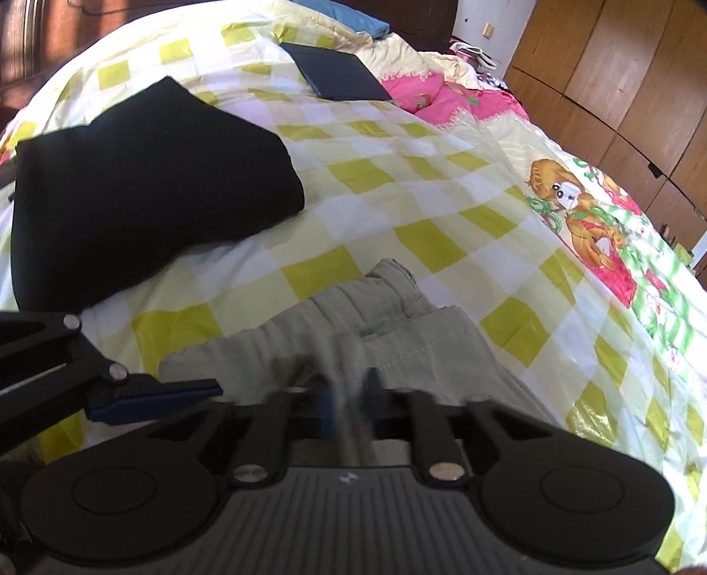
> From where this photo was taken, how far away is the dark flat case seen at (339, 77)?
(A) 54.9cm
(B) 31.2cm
A
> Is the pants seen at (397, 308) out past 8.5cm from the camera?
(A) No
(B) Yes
B
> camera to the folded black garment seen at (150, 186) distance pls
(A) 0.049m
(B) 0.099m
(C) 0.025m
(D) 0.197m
D
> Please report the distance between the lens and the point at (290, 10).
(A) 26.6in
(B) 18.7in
B
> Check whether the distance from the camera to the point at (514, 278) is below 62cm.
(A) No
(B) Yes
B
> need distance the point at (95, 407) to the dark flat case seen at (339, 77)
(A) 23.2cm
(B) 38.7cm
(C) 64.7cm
C
